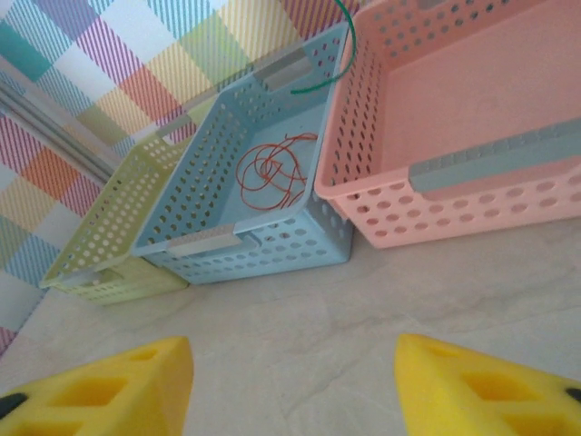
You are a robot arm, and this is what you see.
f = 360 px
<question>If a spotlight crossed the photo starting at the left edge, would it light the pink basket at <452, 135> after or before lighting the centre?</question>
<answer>After</answer>
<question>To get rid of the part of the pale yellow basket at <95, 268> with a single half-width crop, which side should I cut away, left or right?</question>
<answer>Left</answer>
